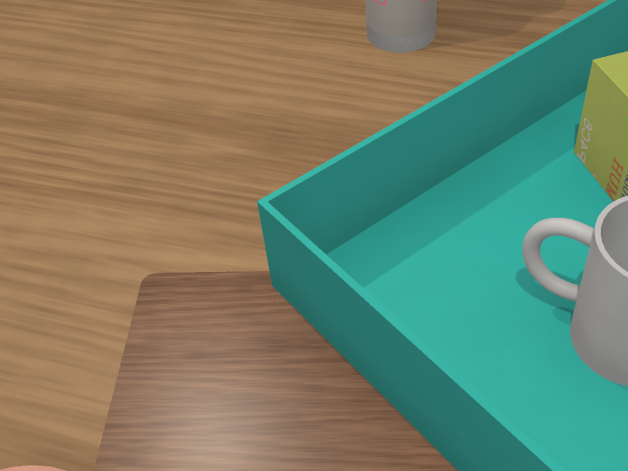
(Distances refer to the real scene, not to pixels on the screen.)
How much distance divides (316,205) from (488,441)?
0.599 feet

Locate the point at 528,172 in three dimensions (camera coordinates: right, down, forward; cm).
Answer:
(15.1, -4.4, 56.9)

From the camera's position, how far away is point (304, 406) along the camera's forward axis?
45.7cm

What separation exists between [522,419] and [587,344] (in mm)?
56

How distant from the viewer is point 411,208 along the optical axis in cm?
55.3

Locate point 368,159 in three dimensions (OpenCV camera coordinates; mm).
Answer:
(34, -47, 502)

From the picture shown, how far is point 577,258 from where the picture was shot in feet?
1.679

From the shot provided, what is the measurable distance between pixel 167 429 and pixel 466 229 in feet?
0.750

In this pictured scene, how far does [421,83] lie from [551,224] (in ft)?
0.818

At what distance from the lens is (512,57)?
54.2 centimetres

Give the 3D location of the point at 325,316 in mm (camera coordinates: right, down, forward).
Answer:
(7, 46, 468)

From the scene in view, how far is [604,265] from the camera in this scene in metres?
0.405

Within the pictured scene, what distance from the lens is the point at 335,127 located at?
624 mm

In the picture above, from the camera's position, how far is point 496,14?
0.715 m

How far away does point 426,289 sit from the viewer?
504mm

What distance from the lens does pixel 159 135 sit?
2.076 ft
